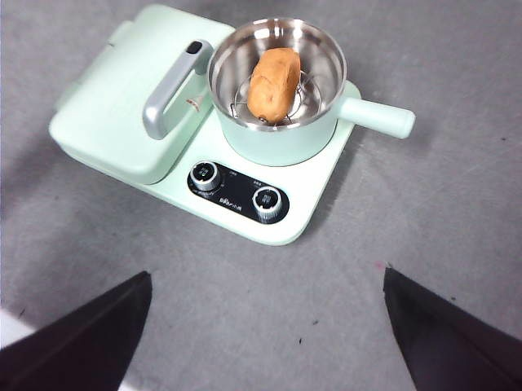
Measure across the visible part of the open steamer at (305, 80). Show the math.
Physical span ≈ 15.7 cm
Edge pixels: (290, 18), (322, 148)
Span in pixels = √((322 - 290)² + (148 - 18)²) = 134 px
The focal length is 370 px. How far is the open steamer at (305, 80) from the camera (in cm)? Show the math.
Depth = focal length × physical span / span in pixels = 370 × 15.7 / 134 = 43.4 cm
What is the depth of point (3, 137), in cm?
57.6
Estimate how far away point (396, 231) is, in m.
0.47
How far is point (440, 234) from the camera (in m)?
0.47
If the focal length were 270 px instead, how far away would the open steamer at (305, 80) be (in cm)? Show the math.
Depth = focal length × physical span / span in pixels = 270 × 15.7 / 134 = 31.6 cm
